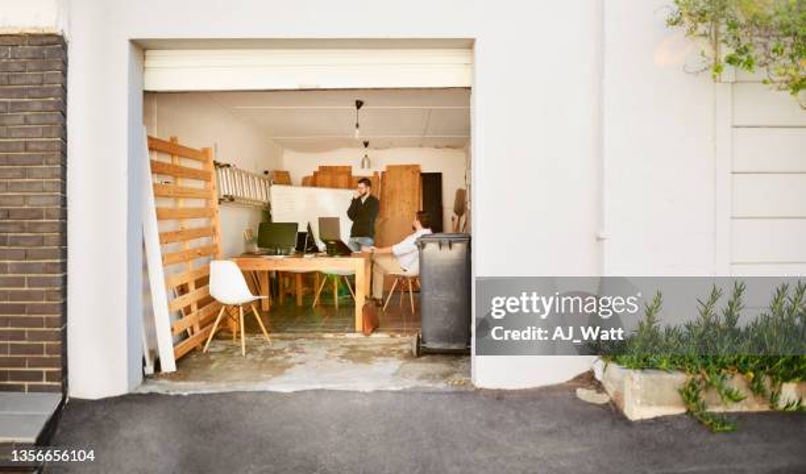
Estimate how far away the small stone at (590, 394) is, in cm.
377.3
